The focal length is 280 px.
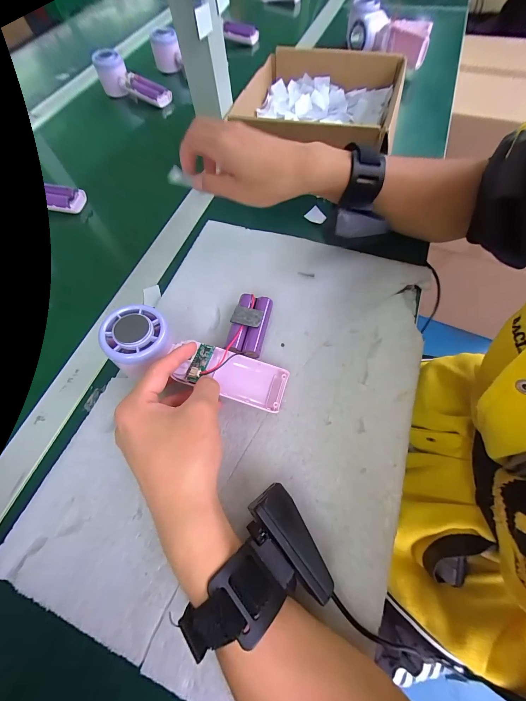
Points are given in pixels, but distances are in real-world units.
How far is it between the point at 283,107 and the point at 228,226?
0.25 metres

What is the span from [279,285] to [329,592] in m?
0.27

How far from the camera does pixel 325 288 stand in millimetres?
311

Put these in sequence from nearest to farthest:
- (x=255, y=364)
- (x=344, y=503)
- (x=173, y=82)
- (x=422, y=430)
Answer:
(x=344, y=503) < (x=255, y=364) < (x=422, y=430) < (x=173, y=82)

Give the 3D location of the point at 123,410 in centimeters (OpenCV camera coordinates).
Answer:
(-9.6, 4.1, 19.1)

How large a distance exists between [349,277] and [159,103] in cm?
52.6

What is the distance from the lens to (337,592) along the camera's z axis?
0.20 m

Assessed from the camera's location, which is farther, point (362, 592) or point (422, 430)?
point (422, 430)

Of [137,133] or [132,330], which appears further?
[137,133]

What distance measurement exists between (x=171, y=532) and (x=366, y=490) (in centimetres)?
15.0

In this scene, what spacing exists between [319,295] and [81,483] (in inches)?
11.36

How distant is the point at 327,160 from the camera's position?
26.4 centimetres

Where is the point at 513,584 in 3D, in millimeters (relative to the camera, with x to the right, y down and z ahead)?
(188, 176, 208)

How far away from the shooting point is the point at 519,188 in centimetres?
25.2

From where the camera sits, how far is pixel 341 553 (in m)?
0.21

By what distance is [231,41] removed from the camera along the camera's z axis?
23.97 inches

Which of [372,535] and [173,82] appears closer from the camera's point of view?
[372,535]

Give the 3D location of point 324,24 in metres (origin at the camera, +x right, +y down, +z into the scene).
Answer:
(0.155, -0.826, 0.703)

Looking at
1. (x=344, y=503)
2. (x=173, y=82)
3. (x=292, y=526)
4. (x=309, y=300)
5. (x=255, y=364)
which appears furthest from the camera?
(x=173, y=82)

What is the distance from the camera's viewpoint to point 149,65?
0.57 metres

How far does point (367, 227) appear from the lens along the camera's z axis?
11.46 inches

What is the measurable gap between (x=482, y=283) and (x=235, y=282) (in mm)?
974

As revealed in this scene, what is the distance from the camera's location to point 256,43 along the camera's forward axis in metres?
0.60
